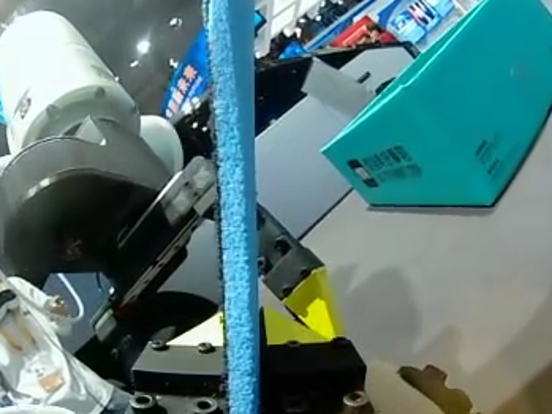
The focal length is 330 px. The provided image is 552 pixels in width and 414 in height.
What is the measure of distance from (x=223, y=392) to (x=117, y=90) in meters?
0.20

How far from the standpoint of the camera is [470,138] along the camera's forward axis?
0.867 ft

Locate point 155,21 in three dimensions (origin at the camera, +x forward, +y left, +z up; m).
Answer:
(5.697, 2.366, 3.732)

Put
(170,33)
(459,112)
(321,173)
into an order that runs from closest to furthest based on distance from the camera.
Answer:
(459,112) → (321,173) → (170,33)

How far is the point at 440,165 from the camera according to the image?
0.30 m

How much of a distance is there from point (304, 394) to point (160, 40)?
7.39 meters

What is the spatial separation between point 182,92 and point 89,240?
7.04m

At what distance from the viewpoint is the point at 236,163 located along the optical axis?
6.2cm

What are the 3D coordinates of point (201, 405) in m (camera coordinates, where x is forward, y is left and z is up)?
(0.069, 0.017, -0.048)

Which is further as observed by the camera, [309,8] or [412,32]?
[309,8]

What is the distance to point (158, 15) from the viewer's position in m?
5.62

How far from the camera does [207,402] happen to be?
6.9 cm

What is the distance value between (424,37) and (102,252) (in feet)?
22.84

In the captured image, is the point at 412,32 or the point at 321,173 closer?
the point at 321,173

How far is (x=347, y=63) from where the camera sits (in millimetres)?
2572

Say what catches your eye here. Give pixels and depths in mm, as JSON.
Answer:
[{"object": "insole", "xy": [234, 143], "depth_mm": 62}]

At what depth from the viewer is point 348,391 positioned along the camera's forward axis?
7.4cm

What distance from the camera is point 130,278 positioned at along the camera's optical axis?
17.3 centimetres
